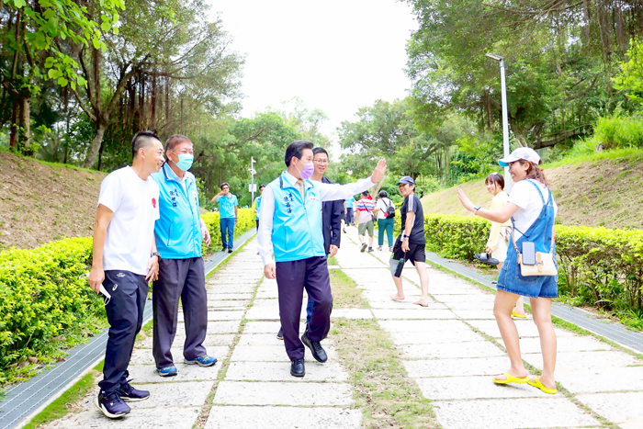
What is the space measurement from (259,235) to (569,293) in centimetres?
426

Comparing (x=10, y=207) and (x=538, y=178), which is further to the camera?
(x=10, y=207)

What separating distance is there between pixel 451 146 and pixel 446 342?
116ft

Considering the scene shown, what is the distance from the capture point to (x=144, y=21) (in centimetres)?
1302

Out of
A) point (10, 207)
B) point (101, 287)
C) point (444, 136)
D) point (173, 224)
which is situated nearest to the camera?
point (101, 287)

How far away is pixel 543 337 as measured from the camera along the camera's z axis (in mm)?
3090

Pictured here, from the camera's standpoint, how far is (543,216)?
10.2 ft

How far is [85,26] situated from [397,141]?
126 ft

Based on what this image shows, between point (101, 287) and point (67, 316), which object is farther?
point (67, 316)

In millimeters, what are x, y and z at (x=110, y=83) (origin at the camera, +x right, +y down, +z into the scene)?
(-8636, -5381, 19328)

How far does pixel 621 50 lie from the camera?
29.0ft

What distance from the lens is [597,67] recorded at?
20.9 meters

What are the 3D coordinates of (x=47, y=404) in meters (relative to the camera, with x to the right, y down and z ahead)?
(-1.68, 1.16, 2.89)

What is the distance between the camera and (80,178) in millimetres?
15125

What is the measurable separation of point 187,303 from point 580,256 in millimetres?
4450

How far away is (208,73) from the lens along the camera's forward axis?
59.1 ft

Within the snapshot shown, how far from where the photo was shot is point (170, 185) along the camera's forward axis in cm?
359

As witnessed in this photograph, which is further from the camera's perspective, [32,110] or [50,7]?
[32,110]

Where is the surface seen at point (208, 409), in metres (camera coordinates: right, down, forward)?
(-0.69, 1.20, 2.91)

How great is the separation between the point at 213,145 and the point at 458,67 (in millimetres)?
21051

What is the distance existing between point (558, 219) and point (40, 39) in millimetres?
12394

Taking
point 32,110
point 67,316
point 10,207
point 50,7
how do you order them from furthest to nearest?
point 32,110 → point 10,207 → point 50,7 → point 67,316

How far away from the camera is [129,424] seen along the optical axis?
8.86 feet
